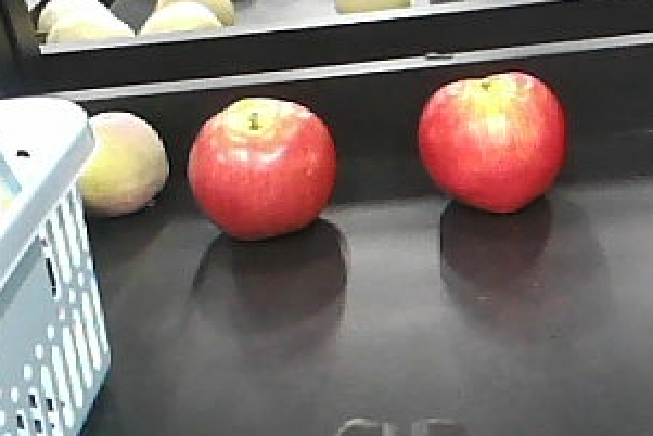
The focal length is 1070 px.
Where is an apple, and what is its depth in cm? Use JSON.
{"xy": [263, 159], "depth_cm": 68.5}
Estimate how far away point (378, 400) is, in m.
0.558
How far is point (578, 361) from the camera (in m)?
0.567
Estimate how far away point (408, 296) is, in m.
0.648
